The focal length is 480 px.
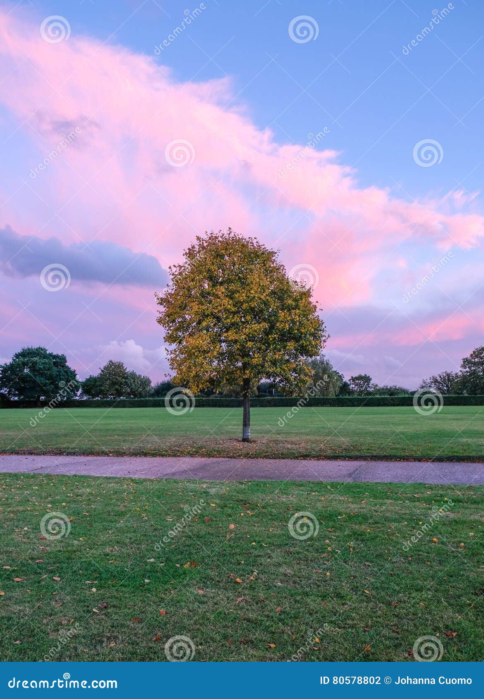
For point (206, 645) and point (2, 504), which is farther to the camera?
point (2, 504)

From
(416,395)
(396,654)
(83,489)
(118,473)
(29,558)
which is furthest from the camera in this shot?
(416,395)

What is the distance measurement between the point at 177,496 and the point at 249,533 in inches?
113

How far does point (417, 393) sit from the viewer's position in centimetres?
7525

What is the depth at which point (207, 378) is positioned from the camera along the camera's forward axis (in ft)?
58.9

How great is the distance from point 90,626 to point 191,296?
15.1m

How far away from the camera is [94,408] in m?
75.0

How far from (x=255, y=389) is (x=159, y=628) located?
16.4 m

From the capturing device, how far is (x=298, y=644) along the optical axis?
12.7 feet

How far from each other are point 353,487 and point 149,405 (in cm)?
6668

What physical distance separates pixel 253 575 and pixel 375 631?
1593mm

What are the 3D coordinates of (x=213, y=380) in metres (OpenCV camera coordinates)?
(-1.10, 1.18, 18.39)

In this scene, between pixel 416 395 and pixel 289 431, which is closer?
pixel 289 431

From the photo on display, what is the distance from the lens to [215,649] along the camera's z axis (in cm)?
377

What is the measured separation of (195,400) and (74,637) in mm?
66446

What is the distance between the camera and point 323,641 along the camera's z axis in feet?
12.8

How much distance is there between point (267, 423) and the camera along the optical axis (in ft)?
103

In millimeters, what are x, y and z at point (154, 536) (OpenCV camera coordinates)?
(-1239, 2651, 6789)

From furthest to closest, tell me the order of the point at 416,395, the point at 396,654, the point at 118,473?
the point at 416,395, the point at 118,473, the point at 396,654

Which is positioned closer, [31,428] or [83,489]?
[83,489]

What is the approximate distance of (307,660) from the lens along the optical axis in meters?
3.67

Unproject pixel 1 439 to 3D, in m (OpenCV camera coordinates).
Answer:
(-10.79, 4.05, 21.50)

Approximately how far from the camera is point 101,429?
26.4 m
